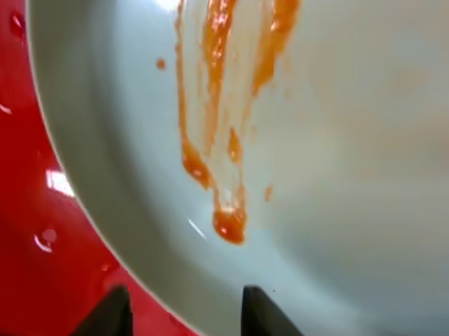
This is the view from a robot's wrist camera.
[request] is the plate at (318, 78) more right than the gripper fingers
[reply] yes
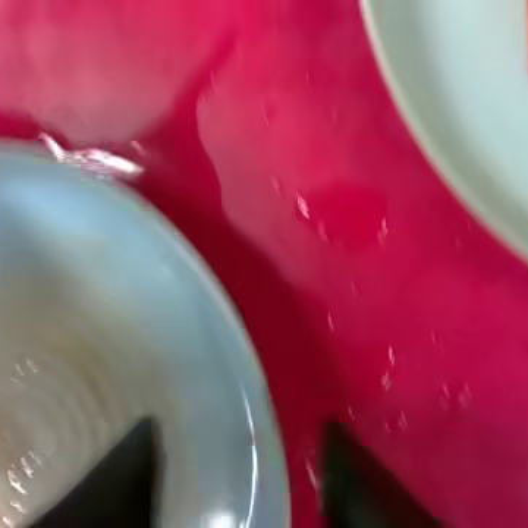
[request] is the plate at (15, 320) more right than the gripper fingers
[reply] no
